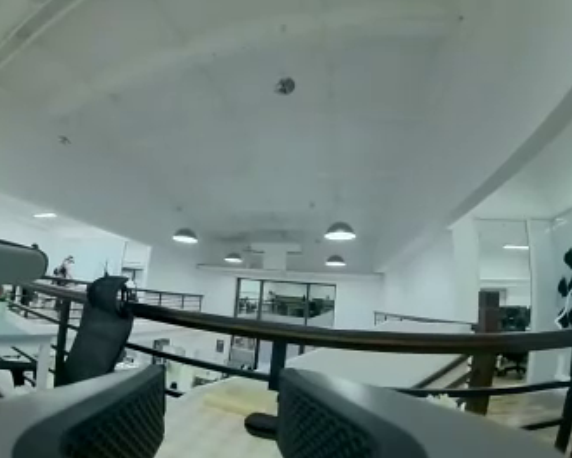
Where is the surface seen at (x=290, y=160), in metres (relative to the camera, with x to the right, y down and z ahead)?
(0.091, -1.149, 4.381)

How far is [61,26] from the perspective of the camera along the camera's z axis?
177.3 cm

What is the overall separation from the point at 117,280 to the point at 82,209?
4379 mm

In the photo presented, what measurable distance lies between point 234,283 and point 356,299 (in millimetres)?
3295

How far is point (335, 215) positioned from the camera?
5.942m

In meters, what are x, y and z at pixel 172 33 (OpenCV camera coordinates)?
(-1.102, -2.122, 2.260)

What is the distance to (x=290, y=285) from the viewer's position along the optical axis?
7.188m

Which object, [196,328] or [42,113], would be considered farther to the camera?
[42,113]

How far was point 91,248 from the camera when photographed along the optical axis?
4773 mm

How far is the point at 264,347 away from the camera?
664.7 centimetres

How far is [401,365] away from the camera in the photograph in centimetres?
224.0

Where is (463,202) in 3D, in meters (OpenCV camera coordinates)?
(1.856, -0.285, 2.585)

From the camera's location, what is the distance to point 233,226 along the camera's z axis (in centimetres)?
661.0

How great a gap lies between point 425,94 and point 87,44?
405.7cm

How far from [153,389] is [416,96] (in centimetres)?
385.6

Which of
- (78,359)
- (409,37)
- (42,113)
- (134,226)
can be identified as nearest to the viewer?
(78,359)

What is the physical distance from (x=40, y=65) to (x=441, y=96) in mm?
4829

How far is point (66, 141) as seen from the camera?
10.418ft

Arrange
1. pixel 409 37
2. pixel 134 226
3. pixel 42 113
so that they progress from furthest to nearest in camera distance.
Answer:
pixel 134 226
pixel 42 113
pixel 409 37

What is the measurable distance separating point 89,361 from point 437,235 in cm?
420.5

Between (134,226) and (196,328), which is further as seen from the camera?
(134,226)

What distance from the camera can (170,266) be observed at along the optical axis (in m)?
6.182

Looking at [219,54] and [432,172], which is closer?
[219,54]
